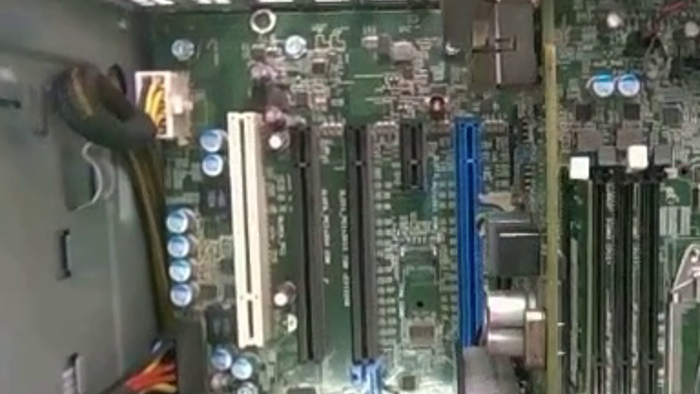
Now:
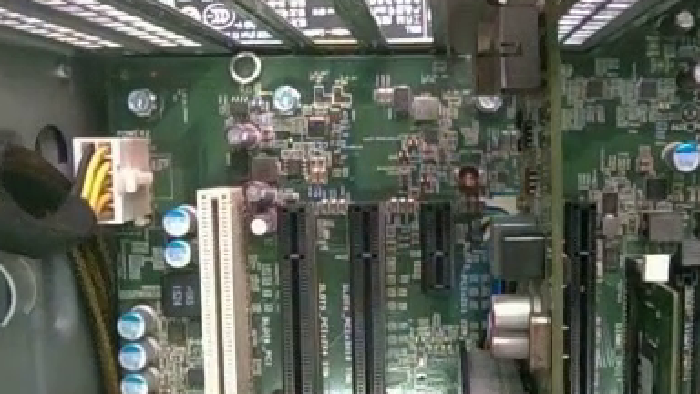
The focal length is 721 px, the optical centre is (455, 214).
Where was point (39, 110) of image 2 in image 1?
[109, 51]
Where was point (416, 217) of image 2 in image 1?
[397, 136]
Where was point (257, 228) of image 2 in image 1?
[274, 143]
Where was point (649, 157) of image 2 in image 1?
[577, 87]
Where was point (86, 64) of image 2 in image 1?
[140, 19]
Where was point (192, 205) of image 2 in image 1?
[222, 127]
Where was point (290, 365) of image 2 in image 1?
[300, 253]
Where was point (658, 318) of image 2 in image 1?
[580, 204]
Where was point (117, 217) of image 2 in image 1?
[169, 133]
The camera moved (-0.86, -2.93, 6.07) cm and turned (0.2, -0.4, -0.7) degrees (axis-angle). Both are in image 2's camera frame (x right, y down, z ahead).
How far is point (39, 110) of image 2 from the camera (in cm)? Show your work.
Match in image 1: (109, 51)
Lens distortion: small
Without the rotation = (109, 51) rotated by (-0.2, 0.4, 0.7) degrees = (117, 50)
Parallax in x = 117 - 39 = 78 px
Pixels from centre = 117 - 455 = -338 px
Depth = (focal length × move right - pixels from centre × move ahead) / parallax = (721 × (-0.86) - (-338) × 6.07) / 78 = (-620.06 - (-2051.66)) / 78 = 1431.6 / 78 = 18.4 cm
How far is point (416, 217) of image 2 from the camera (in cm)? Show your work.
Match in image 1: (397, 136)
Lens distortion: small
Without the rotation = (397, 136) rotated by (-0.2, 0.4, 0.7) degrees = (403, 138)
Parallax in y = 138 - 217 = -79 px
Pixels from centre = 138 - 214 = -76 px
Depth = (focal length × move down - pixels from centre × move ahead) / parallax = (721 × (-2.93) - (-76) × 6.07) / (-79) = (-2112.53 - (-461.32)) / (-79) = -1651.21 / (-79) = 20.9 cm
